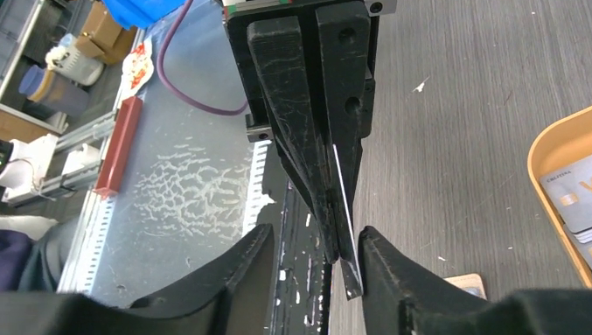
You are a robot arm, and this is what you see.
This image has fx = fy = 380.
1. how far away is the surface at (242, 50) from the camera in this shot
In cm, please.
about 17.6 cm
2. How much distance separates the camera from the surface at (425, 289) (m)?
about 0.080 m
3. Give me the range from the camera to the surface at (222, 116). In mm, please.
about 612 mm
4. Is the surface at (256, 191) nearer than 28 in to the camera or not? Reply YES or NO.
YES
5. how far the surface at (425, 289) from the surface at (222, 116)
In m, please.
about 0.561 m
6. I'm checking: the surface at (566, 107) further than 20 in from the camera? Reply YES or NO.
NO
